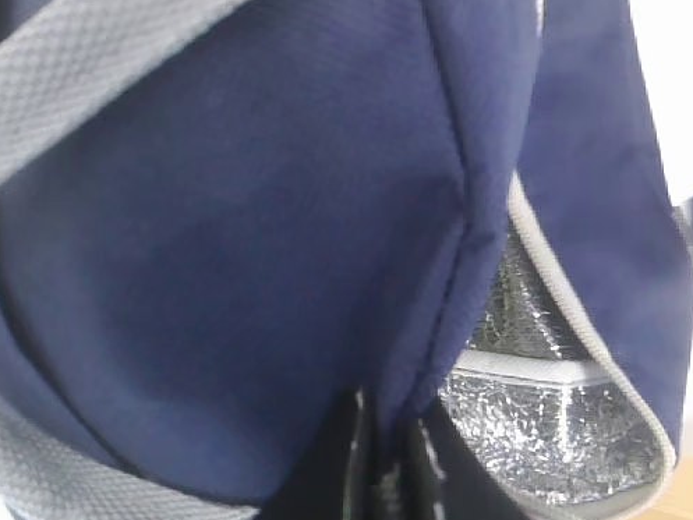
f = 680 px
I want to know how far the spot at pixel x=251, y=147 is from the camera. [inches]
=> 4.7 inches.
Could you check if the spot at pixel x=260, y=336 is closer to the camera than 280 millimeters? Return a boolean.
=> True
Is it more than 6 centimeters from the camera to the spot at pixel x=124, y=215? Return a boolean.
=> True
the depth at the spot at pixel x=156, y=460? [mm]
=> 134 millimeters.
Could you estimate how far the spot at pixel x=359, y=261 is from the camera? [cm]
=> 12.3 centimeters.
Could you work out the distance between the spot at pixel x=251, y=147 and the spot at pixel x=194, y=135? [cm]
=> 1.0 centimeters.
